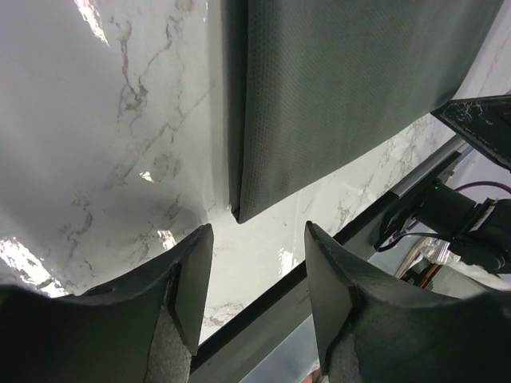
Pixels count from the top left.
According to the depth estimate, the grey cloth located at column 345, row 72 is 14.2 centimeters from the camera.
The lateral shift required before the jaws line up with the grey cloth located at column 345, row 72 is 4.1 centimeters to the right.
